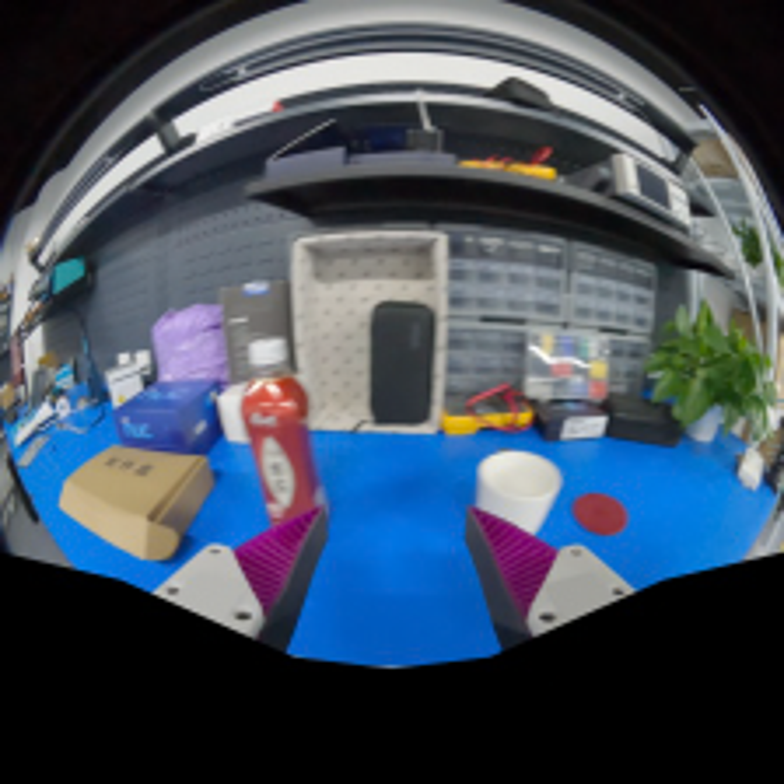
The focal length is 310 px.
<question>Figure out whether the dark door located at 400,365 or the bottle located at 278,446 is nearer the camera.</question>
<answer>The bottle is in front.</answer>
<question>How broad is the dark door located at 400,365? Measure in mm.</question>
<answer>I'd say 100mm.</answer>
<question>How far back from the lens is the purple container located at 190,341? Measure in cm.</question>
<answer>54.9cm or so.</answer>
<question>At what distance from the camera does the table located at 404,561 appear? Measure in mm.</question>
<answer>I'd say 283mm.</answer>
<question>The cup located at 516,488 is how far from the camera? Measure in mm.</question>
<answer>Maybe 317mm.</answer>
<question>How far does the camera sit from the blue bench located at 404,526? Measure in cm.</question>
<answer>Maybe 33.5cm.</answer>
